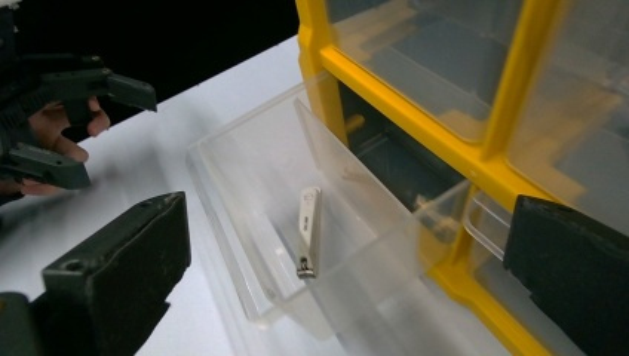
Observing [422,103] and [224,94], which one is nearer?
[422,103]

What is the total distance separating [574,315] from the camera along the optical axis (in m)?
0.069

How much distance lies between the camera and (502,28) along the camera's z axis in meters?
0.098

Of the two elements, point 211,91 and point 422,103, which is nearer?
point 422,103

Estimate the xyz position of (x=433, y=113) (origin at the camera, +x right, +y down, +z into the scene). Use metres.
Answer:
(0.053, -0.028, 0.142)

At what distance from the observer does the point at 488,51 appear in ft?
0.347

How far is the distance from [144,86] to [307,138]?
0.512 feet

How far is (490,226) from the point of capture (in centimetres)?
13.2

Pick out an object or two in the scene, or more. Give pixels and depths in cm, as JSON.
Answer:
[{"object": "nail clipper", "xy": [309, 230], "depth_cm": 21.7}]

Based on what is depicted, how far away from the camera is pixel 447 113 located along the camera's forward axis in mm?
134

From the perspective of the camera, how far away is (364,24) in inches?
6.27

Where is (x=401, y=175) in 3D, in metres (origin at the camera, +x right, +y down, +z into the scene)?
(0.067, -0.002, 0.247)

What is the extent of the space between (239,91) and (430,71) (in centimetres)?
31.3

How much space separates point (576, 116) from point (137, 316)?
0.411 ft

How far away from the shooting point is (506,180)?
11.9 centimetres

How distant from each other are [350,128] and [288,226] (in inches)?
3.71

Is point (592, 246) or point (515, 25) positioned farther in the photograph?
point (515, 25)

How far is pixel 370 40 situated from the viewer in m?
0.161
